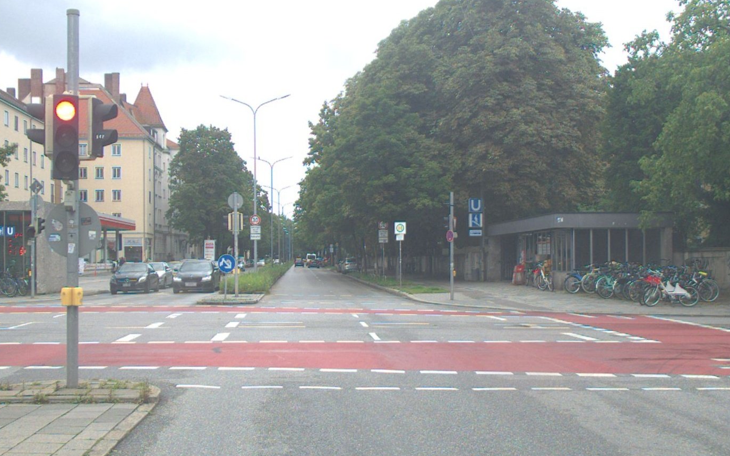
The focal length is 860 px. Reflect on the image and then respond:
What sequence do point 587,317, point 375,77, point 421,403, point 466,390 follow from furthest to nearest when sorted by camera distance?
point 375,77 → point 587,317 → point 466,390 → point 421,403

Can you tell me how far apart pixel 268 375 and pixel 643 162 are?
24939 mm

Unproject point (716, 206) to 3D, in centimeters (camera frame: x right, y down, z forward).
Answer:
(1364, -80, 3406)

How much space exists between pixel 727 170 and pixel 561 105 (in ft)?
66.3

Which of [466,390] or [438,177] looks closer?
[466,390]

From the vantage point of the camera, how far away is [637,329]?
18596 millimetres

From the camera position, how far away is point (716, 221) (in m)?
34.6

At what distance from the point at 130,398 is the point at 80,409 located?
0.51 metres

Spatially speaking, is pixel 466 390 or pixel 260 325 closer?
pixel 466 390

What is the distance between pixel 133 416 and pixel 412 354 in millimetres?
6523

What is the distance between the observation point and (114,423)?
297 inches

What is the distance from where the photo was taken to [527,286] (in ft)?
128

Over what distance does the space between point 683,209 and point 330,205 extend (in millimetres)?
31658

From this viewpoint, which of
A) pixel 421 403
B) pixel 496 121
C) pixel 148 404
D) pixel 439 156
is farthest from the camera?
pixel 439 156

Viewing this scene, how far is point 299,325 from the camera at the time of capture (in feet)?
64.2

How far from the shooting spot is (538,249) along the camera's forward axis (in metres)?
40.4

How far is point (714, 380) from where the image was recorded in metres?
11.1

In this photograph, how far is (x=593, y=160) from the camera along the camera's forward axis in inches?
1928

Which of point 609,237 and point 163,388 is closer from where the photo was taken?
point 163,388

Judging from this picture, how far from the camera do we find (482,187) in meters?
47.8

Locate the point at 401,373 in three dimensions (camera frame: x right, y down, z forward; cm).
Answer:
(48, 185, 1137)

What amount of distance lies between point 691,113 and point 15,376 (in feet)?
76.0

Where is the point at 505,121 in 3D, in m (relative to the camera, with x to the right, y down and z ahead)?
(7.47, -5.37, 46.19)
